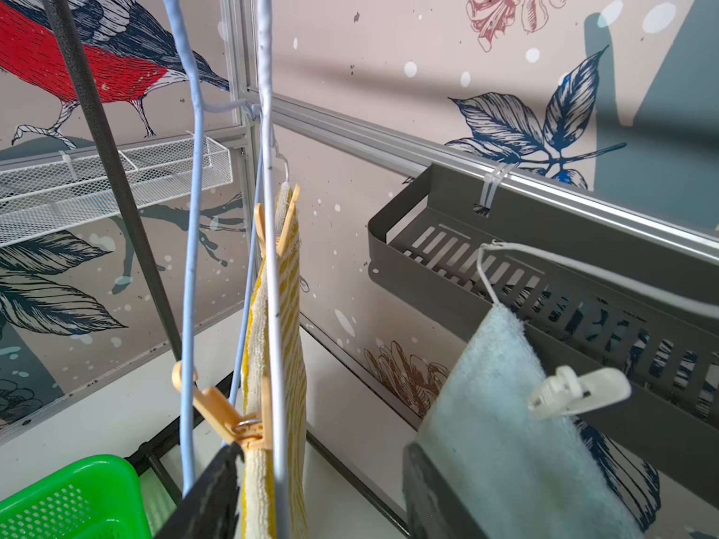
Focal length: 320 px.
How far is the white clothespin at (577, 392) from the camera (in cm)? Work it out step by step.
Physical size: about 2.0 cm
Opposite edges: (573, 370), (582, 412)
Size in the image = sqrt((582 - 573)^2 + (412 - 370)^2) = 43 px
Distance = focal length * physical size / size in the image = 320 * 2.0 / 43 = 14.9 cm
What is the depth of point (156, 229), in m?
0.60
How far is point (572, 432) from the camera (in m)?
0.16
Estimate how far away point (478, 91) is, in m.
0.34
